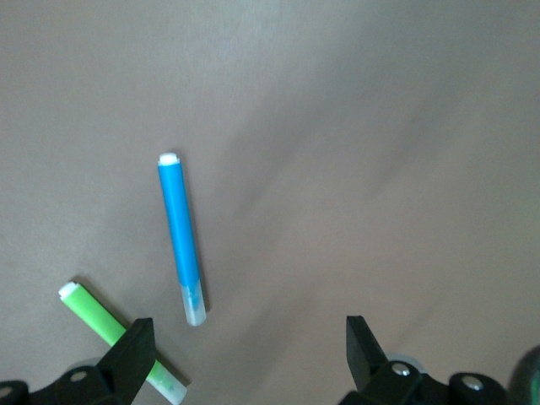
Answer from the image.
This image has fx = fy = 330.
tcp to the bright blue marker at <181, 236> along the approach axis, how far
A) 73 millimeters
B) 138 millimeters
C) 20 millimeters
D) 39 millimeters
A)

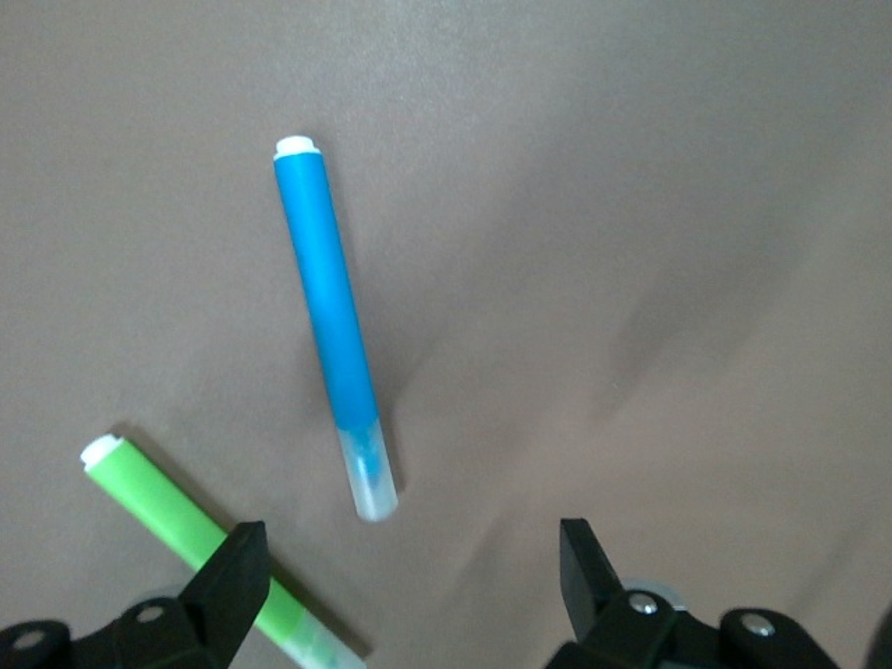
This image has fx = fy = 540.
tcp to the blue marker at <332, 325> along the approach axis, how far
18 millimeters.

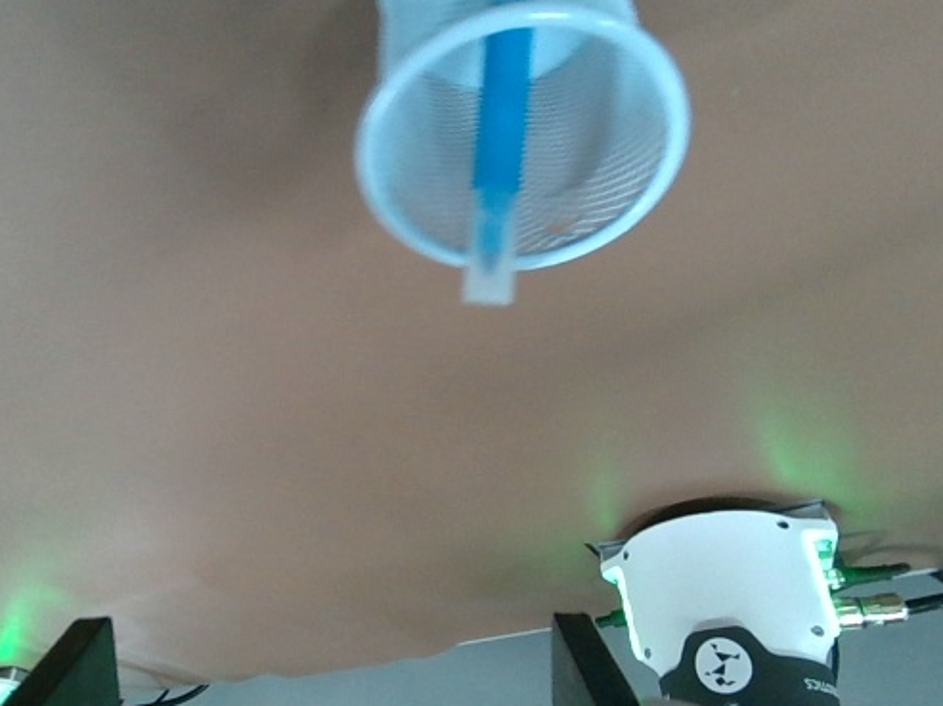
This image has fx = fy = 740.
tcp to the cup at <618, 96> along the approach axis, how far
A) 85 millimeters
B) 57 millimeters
A)

